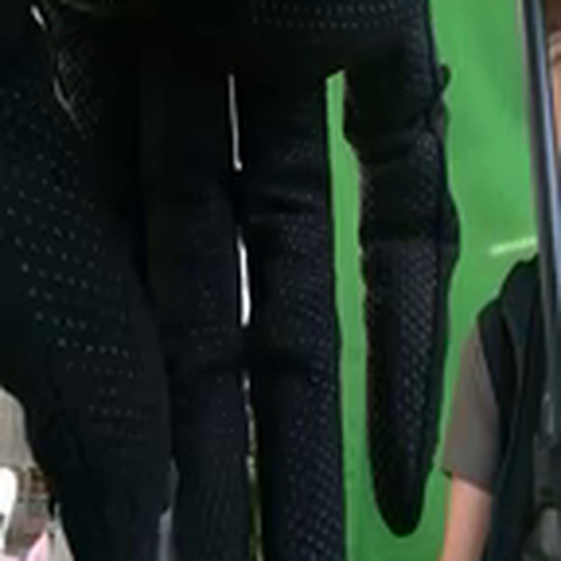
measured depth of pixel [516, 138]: 120.1 centimeters.
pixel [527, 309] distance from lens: 74.1 centimeters.
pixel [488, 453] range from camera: 73.9 centimeters.
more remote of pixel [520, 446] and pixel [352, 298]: Pixel [352, 298].
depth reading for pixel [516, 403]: 72.2 centimeters.
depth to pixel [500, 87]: 124.3 centimeters.
